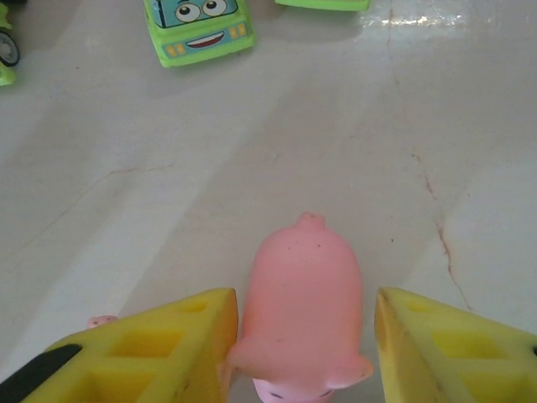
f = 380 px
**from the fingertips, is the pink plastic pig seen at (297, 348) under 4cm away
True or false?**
True

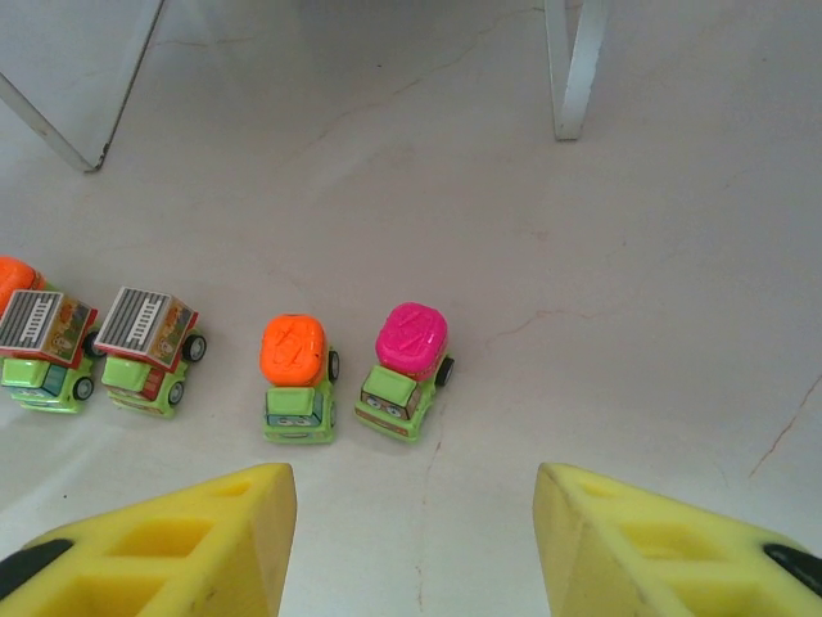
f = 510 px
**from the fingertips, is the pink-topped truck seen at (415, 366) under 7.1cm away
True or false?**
False

